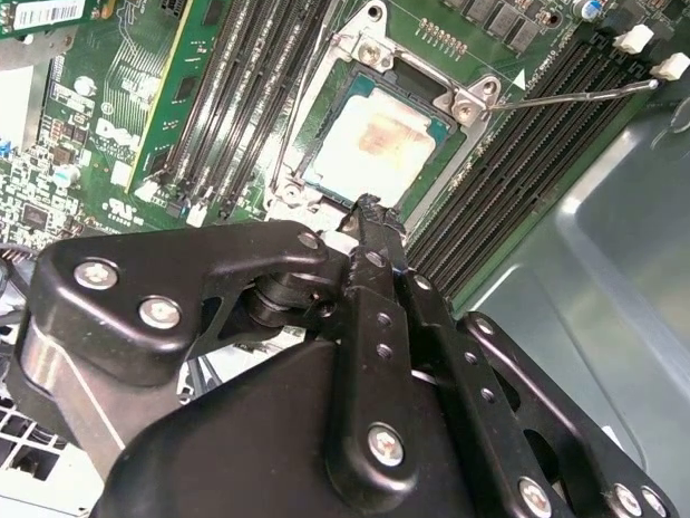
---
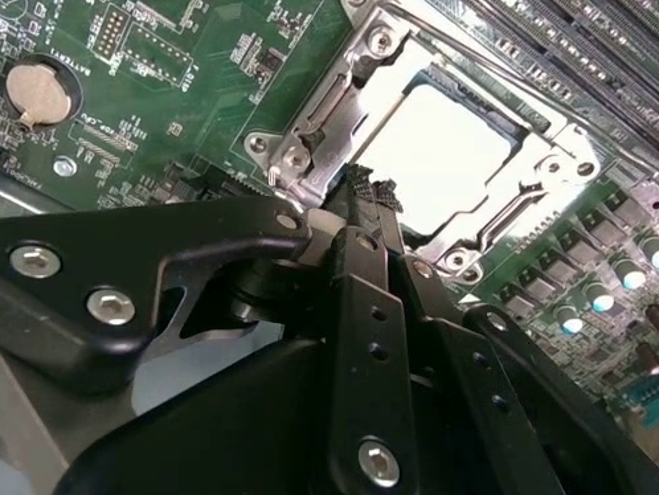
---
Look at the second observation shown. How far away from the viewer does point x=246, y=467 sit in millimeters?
63
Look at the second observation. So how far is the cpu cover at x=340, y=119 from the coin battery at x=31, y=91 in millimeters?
97
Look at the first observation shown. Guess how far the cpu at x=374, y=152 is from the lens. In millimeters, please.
191
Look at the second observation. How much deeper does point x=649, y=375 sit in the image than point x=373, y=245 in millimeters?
105
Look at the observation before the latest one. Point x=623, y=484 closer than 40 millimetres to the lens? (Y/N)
N.
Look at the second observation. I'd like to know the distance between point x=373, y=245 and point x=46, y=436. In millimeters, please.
79
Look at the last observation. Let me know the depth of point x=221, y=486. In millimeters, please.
59
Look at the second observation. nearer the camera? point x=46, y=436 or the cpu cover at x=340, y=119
point x=46, y=436
